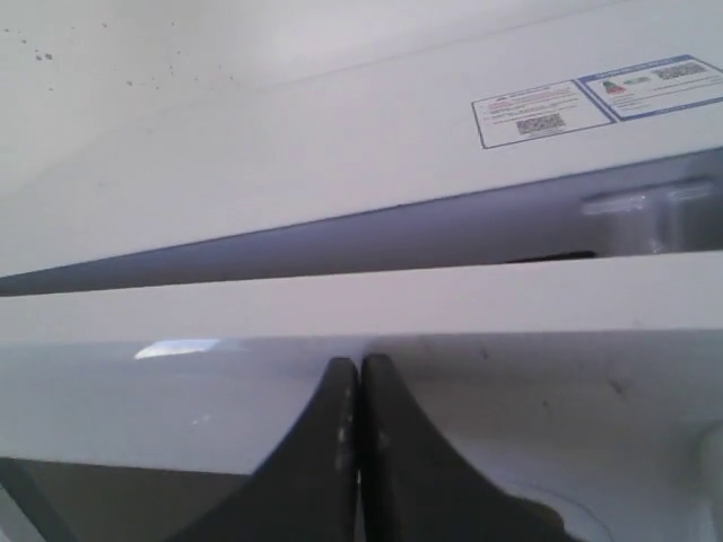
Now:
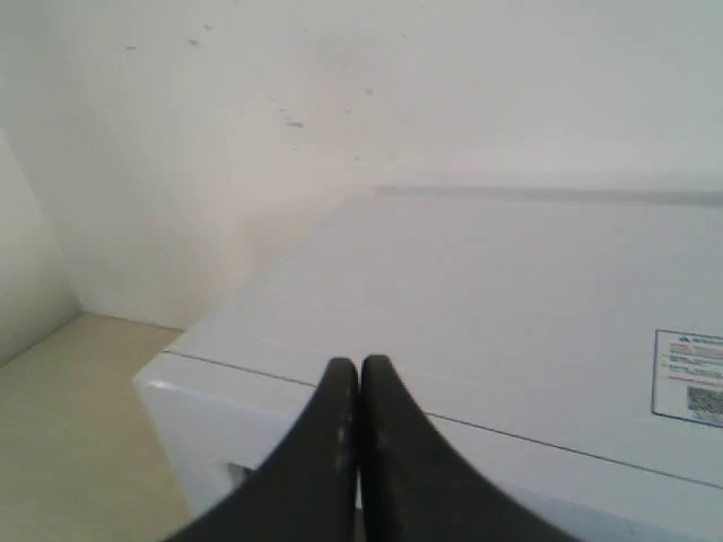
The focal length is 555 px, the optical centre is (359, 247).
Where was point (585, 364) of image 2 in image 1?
[404, 143]
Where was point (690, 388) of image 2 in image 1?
[519, 122]
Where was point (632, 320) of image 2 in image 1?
[445, 104]
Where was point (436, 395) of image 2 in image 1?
[232, 217]
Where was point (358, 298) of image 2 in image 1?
[130, 182]
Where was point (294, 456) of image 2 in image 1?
on the gripper
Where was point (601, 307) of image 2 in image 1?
[412, 107]
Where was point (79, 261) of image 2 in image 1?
out of view
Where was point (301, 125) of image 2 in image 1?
[37, 46]
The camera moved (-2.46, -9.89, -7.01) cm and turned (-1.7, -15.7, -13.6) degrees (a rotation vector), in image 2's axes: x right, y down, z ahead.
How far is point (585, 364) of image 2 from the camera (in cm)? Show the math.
In image 1: (404, 143)
Lens distortion: small
Corrected for the turn = (404, 143) rotated by (1.7, 15.7, 13.6) degrees = (592, 152)
Disparity in y = 152 - 364 = -212 px
Pixels from centre = 152 - 247 = -95 px
Depth = (focal length * move down - pixels from centre * move ahead) / disparity = (555 * (-9.89) - (-95) * (-7.01)) / (-212) = (-5488.95 - 665.95) / (-212) = -6154.9 / (-212) = 29.0 cm
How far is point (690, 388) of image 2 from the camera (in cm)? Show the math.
In image 1: (519, 122)
Lens distortion: small
Corrected for the turn = (519, 122) rotated by (1.7, 15.7, 13.6) degrees = (736, 153)
Disparity in y = 153 - 388 = -235 px
Pixels from centre = 153 - 247 = -94 px
Depth = (focal length * move down - pixels from centre * move ahead) / disparity = (555 * (-9.89) - (-94) * (-7.01)) / (-235) = (-5488.95 - 658.94) / (-235) = -6147.89 / (-235) = 26.2 cm
